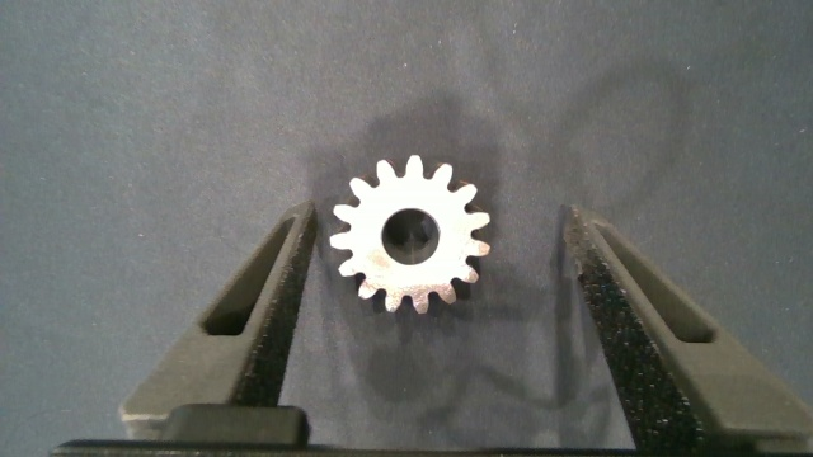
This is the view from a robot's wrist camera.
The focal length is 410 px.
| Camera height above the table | 13.4 cm. |
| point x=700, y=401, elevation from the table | 7.4 cm. |
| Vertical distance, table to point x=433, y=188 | 2.6 cm. |
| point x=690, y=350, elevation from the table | 6.4 cm. |
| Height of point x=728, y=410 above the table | 7.6 cm. |
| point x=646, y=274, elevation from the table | 4.3 cm. |
